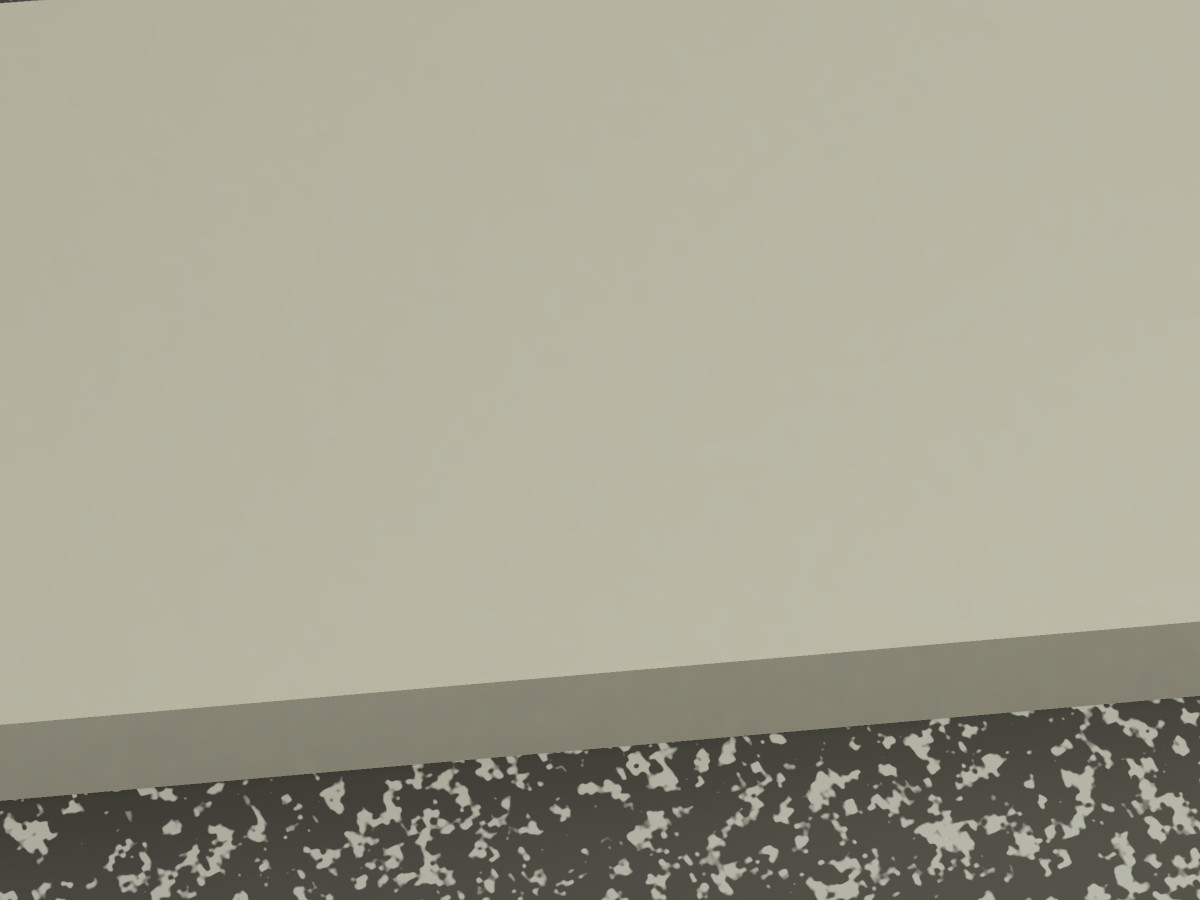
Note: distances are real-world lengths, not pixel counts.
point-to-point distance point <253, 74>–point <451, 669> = 5.2 inches.
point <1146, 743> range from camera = 20.8 inches.
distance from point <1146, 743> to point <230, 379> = 6.9 inches.
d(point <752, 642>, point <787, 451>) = 1.5 inches.
